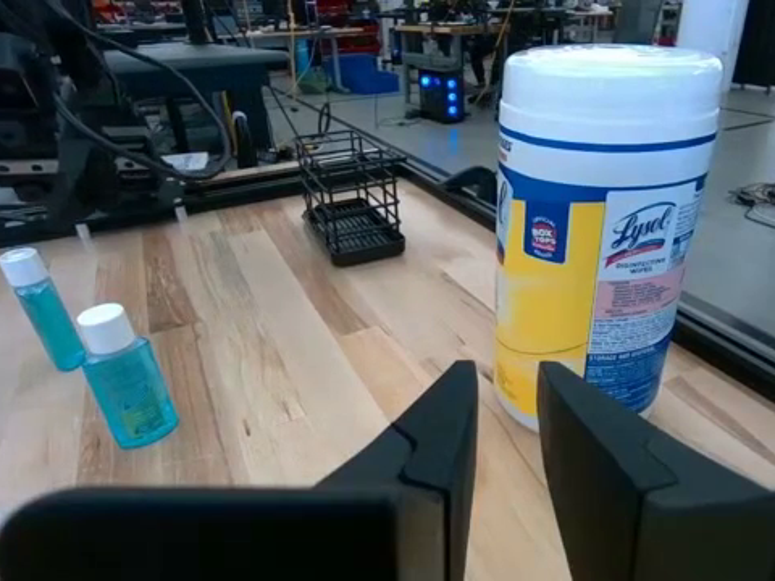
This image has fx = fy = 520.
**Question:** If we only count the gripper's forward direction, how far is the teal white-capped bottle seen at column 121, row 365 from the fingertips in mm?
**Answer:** 163 mm or so.

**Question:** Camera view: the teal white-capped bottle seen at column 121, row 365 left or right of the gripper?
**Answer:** I'm going with left.

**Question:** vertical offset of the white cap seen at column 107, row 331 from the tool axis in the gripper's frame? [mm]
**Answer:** You'd move 64 mm down.

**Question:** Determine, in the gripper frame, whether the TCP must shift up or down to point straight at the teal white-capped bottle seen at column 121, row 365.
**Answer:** It's down in the gripper's frame.

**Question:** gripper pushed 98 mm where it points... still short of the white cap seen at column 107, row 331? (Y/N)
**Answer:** Y

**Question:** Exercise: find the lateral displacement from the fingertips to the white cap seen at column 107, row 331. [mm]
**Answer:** Around 203 mm left.

